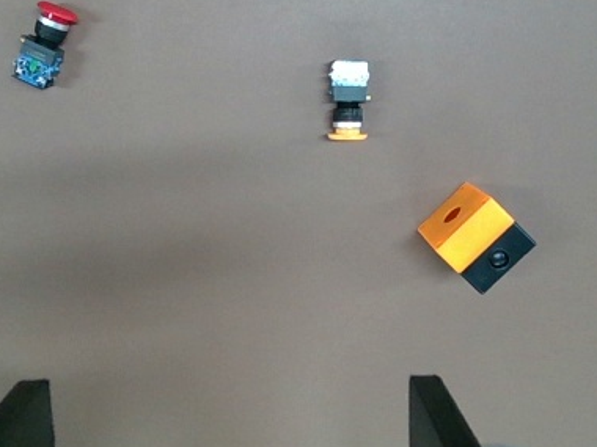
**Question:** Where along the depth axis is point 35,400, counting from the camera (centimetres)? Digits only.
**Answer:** 14.2

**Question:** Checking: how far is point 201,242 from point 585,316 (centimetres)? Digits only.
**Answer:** 41.8

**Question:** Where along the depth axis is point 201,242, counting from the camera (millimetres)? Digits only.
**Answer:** 635

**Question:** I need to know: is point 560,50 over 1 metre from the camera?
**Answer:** No.

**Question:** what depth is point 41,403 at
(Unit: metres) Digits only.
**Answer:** 0.148

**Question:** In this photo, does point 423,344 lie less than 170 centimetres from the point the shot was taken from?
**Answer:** Yes.

